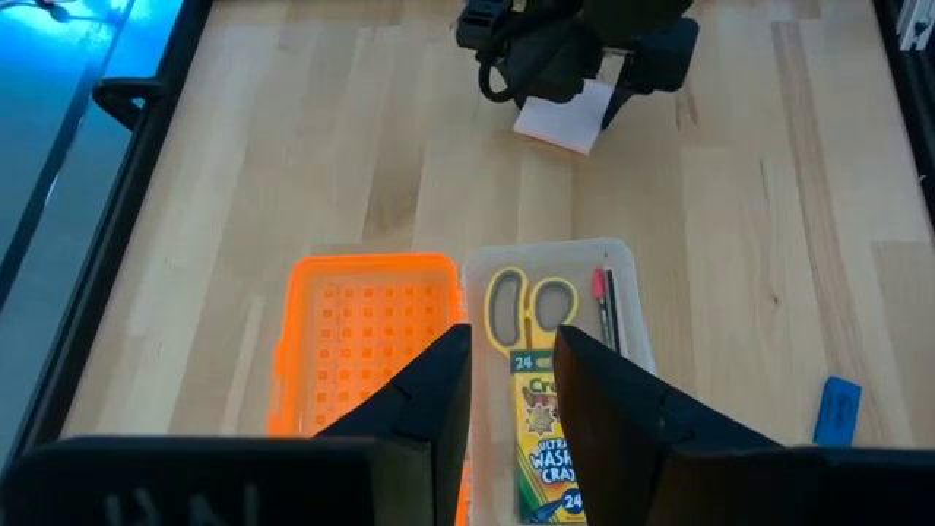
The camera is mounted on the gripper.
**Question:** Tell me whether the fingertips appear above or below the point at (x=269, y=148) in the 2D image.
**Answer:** In the 2D image, the fingertips are below the point at (x=269, y=148).

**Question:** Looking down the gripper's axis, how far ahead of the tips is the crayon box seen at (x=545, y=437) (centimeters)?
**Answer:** 16.2 centimeters or so.

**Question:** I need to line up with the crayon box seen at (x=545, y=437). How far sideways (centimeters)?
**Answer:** My estimate is 3.8 centimeters right.

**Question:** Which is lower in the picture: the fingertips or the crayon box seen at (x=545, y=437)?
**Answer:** In the picture, the crayon box seen at (x=545, y=437) appears lower than the fingertips.

